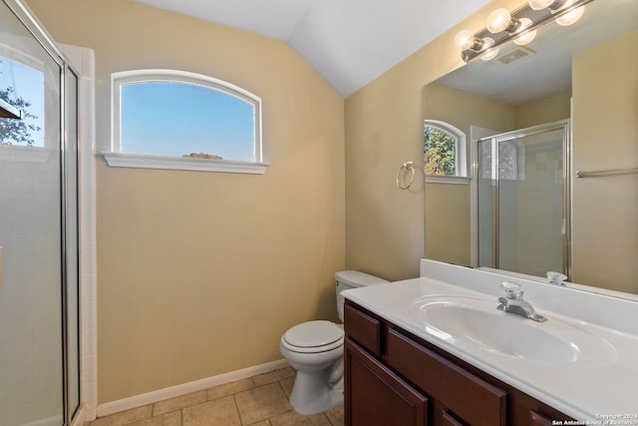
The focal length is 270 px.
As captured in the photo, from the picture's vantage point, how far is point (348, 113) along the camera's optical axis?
7.55ft

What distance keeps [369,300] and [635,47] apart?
125cm

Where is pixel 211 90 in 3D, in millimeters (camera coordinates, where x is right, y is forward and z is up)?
(-792, 1994, 906)

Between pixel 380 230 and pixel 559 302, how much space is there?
1.08 m

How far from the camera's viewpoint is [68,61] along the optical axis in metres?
1.48

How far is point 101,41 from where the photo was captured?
5.35 ft

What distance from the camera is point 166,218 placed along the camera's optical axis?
5.84 ft

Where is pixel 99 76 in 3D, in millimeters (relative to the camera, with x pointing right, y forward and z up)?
(-1327, 1628, 824)

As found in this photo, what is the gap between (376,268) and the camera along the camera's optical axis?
200 cm

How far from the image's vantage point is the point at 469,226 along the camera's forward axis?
4.65 ft

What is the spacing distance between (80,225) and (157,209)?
1.31 feet

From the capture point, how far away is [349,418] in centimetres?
125

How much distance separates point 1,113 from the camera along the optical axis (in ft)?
3.52

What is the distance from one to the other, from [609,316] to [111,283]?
2.37 meters

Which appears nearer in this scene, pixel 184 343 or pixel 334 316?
pixel 184 343

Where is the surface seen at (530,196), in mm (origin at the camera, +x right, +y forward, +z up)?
(893, 1137, 71)

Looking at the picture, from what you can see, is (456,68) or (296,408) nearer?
(456,68)

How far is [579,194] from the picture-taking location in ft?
3.26

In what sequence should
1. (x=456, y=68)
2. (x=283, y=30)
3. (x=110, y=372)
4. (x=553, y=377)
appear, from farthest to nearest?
(x=283, y=30)
(x=110, y=372)
(x=456, y=68)
(x=553, y=377)

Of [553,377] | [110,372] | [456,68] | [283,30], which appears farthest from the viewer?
[283,30]

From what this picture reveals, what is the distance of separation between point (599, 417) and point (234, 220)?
1882 mm

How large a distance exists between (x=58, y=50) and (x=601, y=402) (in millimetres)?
2414

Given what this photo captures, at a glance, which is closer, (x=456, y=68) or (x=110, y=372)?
(x=456, y=68)
